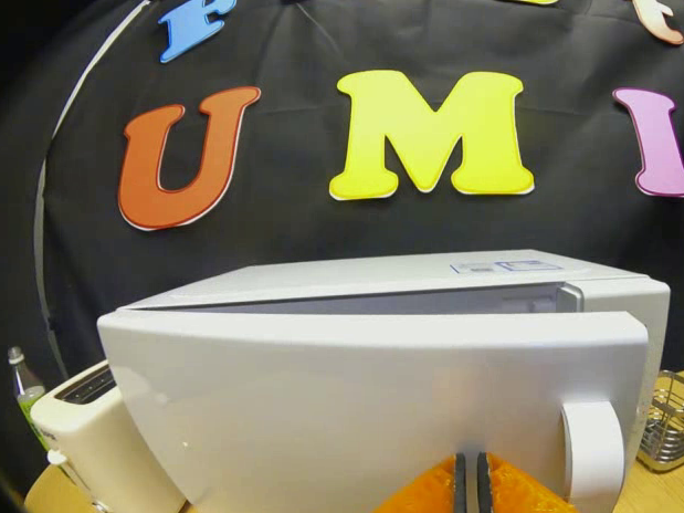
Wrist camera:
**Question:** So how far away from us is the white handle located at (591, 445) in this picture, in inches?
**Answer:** 3.3 in.

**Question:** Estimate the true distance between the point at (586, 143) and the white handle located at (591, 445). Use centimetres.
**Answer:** 62.0 cm.

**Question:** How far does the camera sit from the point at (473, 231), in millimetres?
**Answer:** 533 mm.

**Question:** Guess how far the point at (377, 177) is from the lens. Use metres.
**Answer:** 0.560 m.

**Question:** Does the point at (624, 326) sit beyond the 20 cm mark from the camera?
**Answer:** No.

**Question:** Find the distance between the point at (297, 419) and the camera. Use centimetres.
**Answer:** 13.8 cm.

